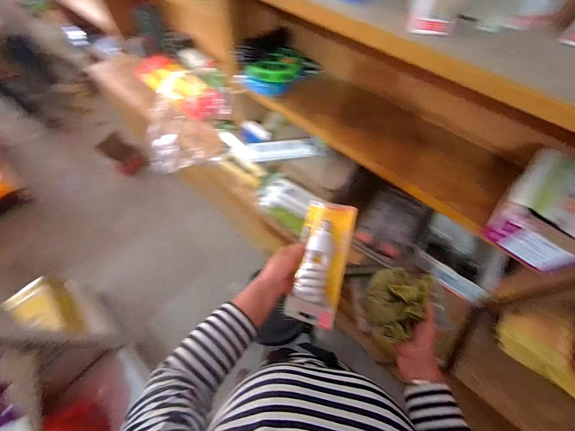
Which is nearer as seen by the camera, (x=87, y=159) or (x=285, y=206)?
(x=285, y=206)

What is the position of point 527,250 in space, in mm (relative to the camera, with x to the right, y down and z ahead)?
(446, 65, 453)

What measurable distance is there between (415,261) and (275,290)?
1.668ft

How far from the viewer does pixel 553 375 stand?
0.55 metres

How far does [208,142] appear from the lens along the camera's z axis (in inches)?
41.11

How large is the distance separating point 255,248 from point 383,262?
2.863 feet

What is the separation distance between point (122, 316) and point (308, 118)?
4.386ft

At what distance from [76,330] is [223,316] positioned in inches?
47.15

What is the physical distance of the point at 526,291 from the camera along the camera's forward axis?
557 millimetres

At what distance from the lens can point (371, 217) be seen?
75.8 centimetres

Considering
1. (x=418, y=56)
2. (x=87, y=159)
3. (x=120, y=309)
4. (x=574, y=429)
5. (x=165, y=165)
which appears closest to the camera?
(x=418, y=56)

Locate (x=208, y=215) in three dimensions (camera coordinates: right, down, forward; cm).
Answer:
(-49.6, 0.1, 153.2)

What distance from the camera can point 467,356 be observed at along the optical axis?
2.127 ft

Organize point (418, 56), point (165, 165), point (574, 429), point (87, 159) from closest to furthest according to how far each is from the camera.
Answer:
point (418, 56)
point (574, 429)
point (165, 165)
point (87, 159)

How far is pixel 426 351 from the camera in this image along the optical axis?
1.348ft

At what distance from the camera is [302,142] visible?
83.5 centimetres

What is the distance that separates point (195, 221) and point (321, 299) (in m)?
1.30

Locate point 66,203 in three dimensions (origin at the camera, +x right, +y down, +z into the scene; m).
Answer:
(-1.607, -0.086, 1.779)

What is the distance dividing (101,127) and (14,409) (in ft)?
6.19

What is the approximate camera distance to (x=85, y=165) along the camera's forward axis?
1807 millimetres

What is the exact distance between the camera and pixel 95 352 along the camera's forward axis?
1032mm

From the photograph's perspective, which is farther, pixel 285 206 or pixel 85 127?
pixel 85 127
